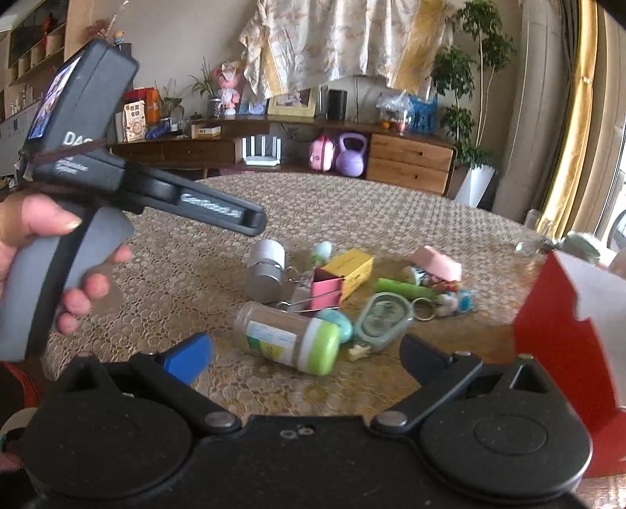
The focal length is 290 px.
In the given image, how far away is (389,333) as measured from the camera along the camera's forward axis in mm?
258

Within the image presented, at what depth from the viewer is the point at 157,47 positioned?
61.88 inches

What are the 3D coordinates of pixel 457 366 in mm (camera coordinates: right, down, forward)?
(46, 30, 77)

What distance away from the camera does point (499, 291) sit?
346 mm

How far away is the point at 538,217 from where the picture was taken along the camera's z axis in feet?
1.33

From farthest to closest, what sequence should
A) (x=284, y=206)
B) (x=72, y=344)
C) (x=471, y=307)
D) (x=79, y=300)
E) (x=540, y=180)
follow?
(x=540, y=180)
(x=284, y=206)
(x=471, y=307)
(x=72, y=344)
(x=79, y=300)

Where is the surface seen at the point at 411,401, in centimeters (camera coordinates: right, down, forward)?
(2.5, 3.3, 6.3)

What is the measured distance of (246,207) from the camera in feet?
0.51

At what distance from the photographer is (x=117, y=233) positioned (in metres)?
0.15

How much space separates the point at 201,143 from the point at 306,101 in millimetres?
738

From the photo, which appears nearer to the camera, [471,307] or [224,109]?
[471,307]

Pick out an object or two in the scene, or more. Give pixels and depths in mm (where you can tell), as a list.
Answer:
- yellow box (354, 268): 313 mm
- red box (563, 345)
- green-capped bottle (292, 343): 217 mm

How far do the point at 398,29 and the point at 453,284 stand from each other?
177.7cm

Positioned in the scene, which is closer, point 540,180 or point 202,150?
point 540,180

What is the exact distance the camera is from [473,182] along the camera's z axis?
1502 millimetres

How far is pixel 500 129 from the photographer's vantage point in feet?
4.57

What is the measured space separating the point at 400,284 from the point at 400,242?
5.30 inches

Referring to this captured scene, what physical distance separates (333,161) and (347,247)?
142.4cm
